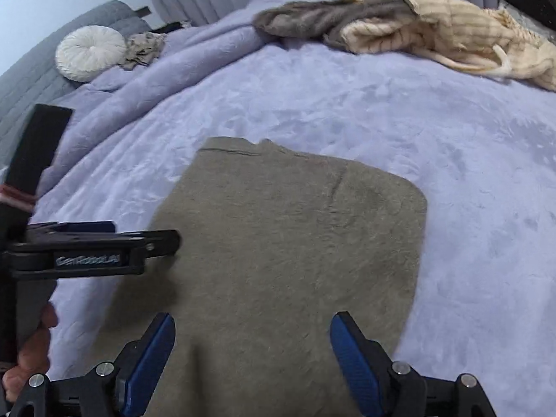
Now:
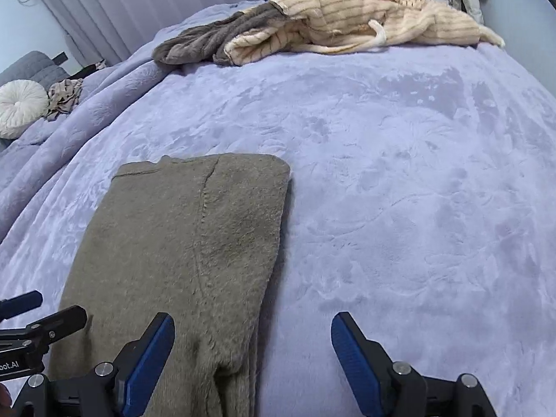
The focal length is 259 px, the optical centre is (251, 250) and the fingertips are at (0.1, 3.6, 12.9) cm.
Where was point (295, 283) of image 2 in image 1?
[412, 350]
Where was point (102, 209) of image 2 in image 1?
[181, 188]
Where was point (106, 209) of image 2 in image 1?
[186, 190]
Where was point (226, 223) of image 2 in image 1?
[361, 264]
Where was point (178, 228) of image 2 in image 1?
[292, 249]
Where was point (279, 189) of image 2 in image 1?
[421, 231]
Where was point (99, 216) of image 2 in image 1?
[176, 196]
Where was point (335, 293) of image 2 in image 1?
[448, 372]
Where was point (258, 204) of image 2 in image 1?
[399, 249]
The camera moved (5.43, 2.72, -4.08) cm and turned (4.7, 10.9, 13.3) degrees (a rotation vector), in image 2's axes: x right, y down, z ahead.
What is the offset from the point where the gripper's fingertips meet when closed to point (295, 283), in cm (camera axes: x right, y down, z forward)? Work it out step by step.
Same point in image 1: (412, 350)
Lens distortion: too large to triangulate
Depth ≈ 18.0 cm
Right of the camera = (x − centre x) × depth ÷ focal length = (295 − 251) × 18.0 ÷ 259 = 3.1 cm
Down from the camera = (y − centre y) × depth ÷ focal length = (283 − 250) × 18.0 ÷ 259 = 2.3 cm
Offset = (right, down, depth) − fingertips = (3.1, 2.3, 18.0) − (0.1, 3.6, 12.9) = (3.0, -1.3, 5.1) cm
Is that point where the fingertips would close? no
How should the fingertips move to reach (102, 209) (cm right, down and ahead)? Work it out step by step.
Same point in image 1: (181, 188)
Lens distortion: too large to triangulate
Depth ≈ 25.9 cm
Right of the camera ≈ -17.1 cm
Down from the camera ≈ -4.6 cm
Offset = (right, down, depth) − fingertips = (-17.1, -4.6, 25.9) − (0.1, 3.6, 12.9) = (-17.2, -8.2, 13.0) cm
Is that point where the fingertips would close? no
